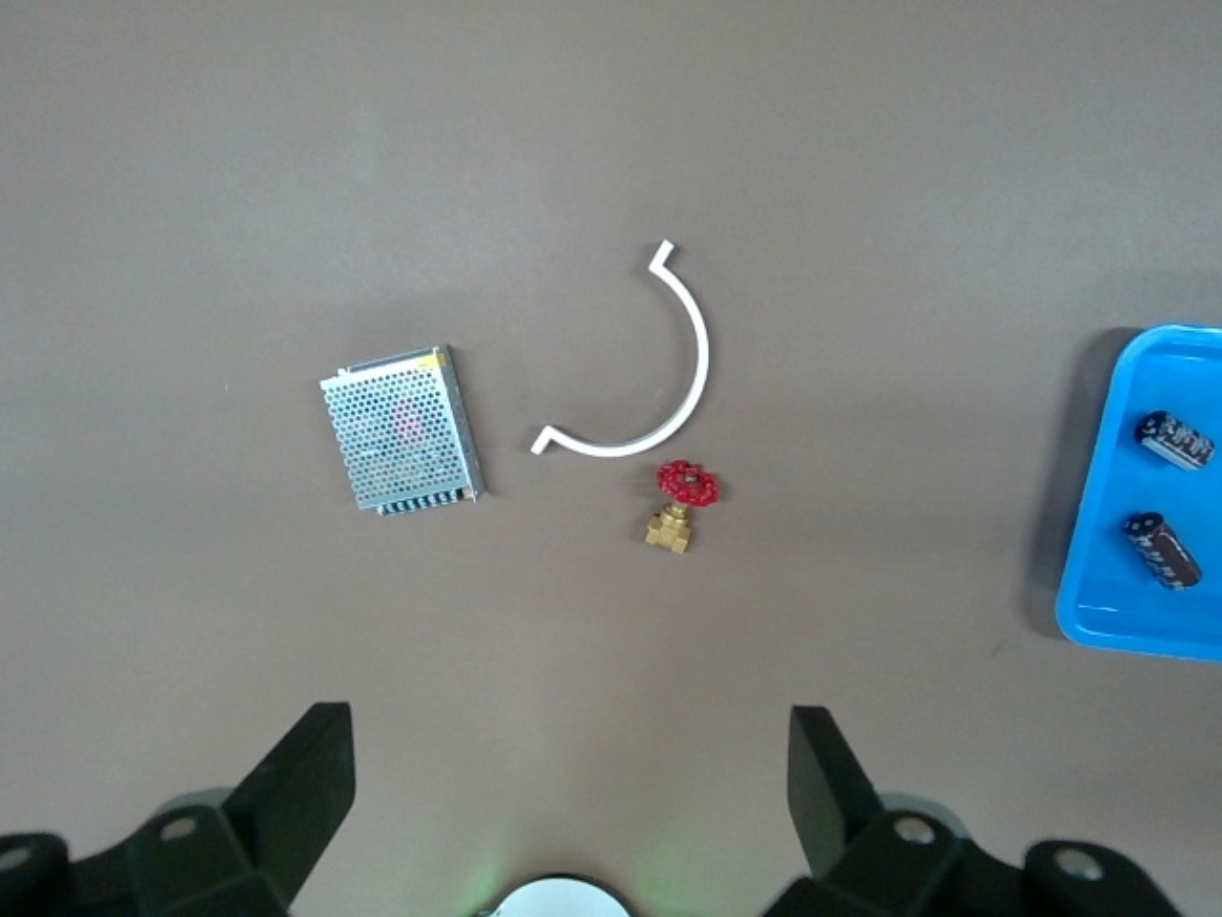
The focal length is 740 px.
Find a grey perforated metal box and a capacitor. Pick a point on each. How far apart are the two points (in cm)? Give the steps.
Grey perforated metal box: at (396, 411), depth ≈ 58.8 cm
Capacitor: at (1148, 530), depth ≈ 59.0 cm
Offset across the image ≈ 61.1 cm
Depth offset = 59.0 - 58.8 = 0.2 cm
Total distance = √(offset across the image² + depth offset²) = √(61.1² + 0.2²) = 61.1 cm
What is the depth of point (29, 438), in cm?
65.0
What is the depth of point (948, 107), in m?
0.55
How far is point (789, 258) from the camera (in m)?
0.58
